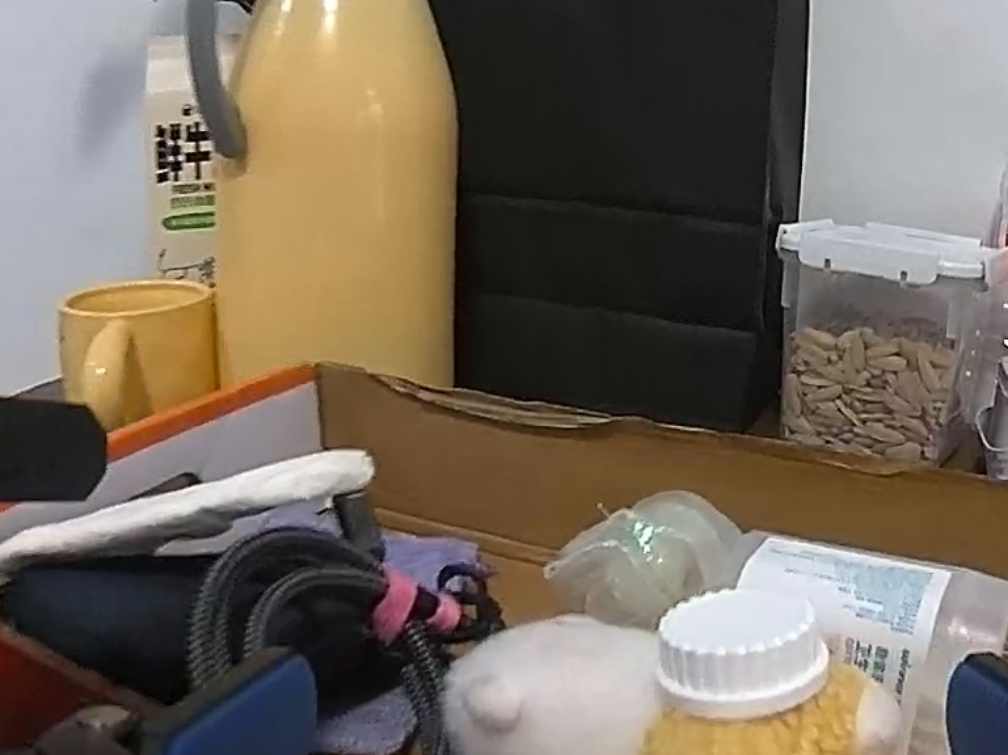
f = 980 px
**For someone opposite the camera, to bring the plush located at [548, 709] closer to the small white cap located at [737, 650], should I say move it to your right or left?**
Left

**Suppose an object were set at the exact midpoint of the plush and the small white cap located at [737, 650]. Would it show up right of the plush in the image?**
Yes

